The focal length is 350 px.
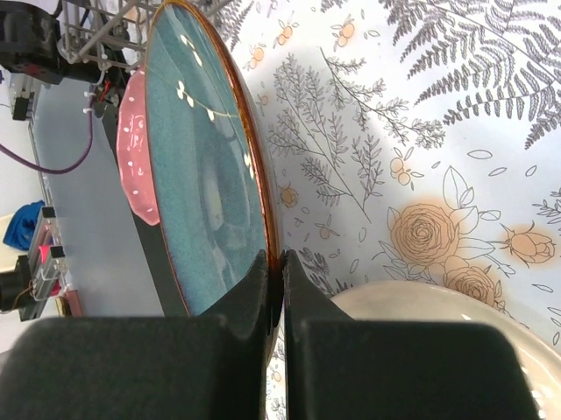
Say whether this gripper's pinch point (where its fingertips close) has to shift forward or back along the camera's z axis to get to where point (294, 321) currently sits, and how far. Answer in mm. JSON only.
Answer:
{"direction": "back", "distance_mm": 75}

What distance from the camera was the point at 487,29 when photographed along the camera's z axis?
18.6 cm

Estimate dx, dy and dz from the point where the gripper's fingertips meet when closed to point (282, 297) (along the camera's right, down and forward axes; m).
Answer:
(0.002, 0.003, -0.056)

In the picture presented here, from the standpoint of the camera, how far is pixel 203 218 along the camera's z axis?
234 millimetres

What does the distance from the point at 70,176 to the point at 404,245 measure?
28.84 inches

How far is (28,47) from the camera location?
43.2 centimetres

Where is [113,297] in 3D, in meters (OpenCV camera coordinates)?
(-0.288, 0.144, 0.590)

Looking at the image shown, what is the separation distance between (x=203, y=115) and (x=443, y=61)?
0.480ft

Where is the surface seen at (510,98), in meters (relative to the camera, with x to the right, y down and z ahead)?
(0.122, -0.061, 0.181)

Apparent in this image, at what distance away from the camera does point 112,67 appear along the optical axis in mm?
517

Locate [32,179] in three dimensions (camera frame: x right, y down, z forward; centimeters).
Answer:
(-161.5, -22.2, 221.7)

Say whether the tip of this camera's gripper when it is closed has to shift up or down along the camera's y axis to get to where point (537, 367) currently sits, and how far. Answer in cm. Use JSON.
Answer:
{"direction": "down", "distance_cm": 6.0}

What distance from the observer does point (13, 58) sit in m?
0.435

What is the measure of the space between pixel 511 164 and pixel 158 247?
0.409 m

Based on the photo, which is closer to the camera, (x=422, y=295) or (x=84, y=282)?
(x=422, y=295)

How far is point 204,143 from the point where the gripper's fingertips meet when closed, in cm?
10.2

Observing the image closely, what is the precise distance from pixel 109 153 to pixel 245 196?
47.8cm

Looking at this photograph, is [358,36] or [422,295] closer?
[422,295]

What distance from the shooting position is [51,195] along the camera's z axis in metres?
0.845

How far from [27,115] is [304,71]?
3.388 ft

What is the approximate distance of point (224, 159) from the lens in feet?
0.644

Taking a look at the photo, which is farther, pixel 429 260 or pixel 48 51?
pixel 48 51

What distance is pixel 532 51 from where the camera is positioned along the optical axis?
173mm

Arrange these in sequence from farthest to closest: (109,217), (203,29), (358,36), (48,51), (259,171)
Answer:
(109,217)
(48,51)
(358,36)
(203,29)
(259,171)

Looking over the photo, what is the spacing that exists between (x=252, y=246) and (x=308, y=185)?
0.112 meters

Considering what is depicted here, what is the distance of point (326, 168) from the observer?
0.873 feet

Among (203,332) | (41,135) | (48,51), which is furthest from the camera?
(41,135)
